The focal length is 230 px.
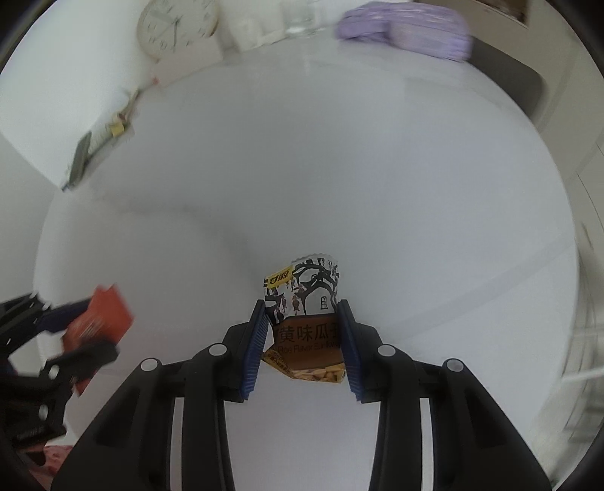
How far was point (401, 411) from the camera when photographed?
1.91 inches

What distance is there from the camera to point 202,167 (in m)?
0.270

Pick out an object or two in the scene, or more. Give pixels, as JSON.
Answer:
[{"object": "red packet", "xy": [102, 317]}, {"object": "purple bag", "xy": [407, 26]}, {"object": "dark chair", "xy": [509, 83]}, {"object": "wall clock", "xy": [176, 26]}]

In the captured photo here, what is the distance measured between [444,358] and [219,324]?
0.657 feet

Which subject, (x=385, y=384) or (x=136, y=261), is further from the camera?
(x=136, y=261)

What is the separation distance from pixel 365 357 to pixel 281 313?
0.052 metres

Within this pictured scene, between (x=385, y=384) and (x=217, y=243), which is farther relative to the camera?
(x=217, y=243)

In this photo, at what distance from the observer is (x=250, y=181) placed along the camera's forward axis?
247 millimetres

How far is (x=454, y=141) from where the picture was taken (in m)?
0.229

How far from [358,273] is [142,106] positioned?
669 mm

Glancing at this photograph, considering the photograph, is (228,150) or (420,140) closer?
(420,140)

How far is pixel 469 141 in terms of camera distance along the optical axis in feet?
0.743

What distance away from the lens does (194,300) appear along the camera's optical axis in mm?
206

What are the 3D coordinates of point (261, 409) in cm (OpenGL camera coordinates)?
(-3.4, -13.5, -16.1)

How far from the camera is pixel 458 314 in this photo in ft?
0.536

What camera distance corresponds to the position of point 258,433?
15.2cm

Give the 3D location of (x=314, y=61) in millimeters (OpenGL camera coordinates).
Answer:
(24, 368, -347)

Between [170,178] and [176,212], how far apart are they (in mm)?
68
